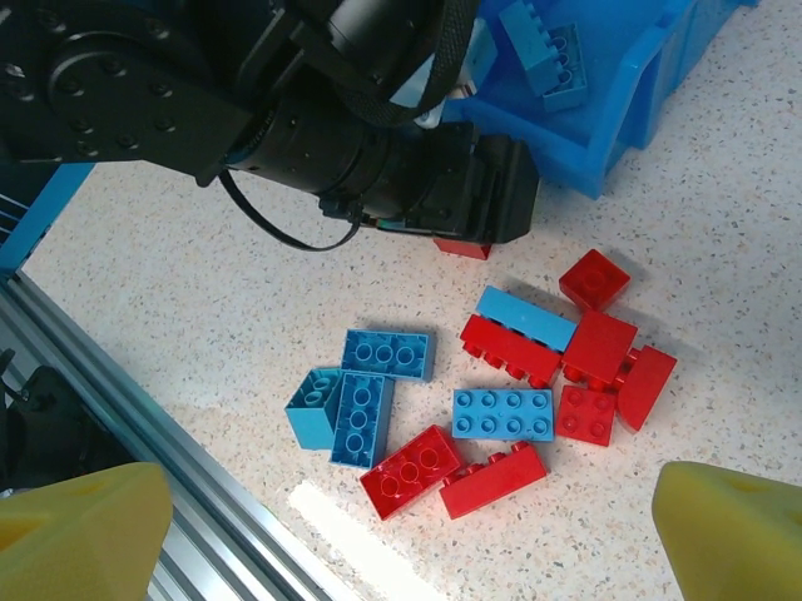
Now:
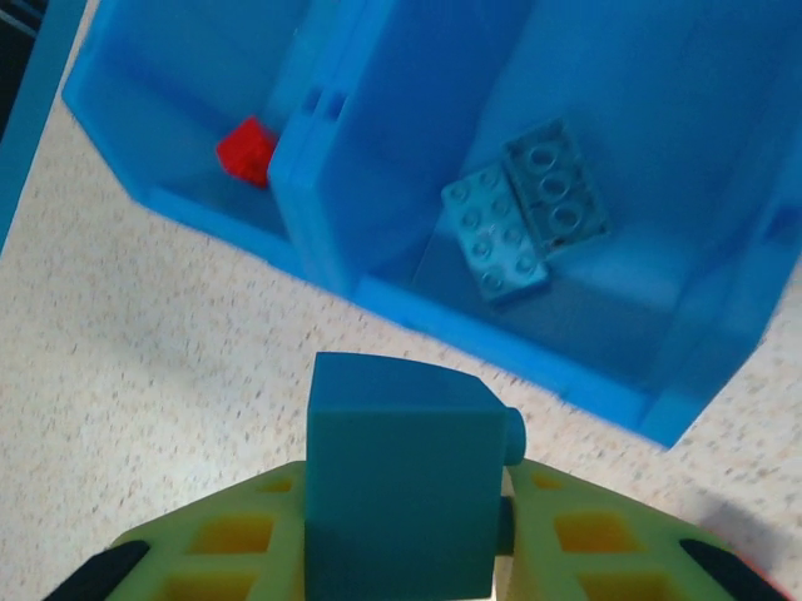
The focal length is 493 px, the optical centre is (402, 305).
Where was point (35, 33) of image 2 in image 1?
out of view
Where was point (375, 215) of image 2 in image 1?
hidden
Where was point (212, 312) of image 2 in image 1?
hidden
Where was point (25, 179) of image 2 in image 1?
hidden
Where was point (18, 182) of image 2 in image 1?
hidden
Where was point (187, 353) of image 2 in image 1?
hidden
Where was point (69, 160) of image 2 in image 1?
hidden
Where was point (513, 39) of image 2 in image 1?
out of view
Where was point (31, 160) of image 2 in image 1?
hidden
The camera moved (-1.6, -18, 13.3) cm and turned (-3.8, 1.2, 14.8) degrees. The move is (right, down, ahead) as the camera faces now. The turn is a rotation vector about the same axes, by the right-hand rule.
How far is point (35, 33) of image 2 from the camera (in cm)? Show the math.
In image 1: out of view, so can't triangulate
Depth by eye ≈ 47.4 cm
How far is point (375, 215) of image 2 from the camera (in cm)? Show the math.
In image 1: hidden, so can't triangulate
Depth by eye ≈ 21.6 cm
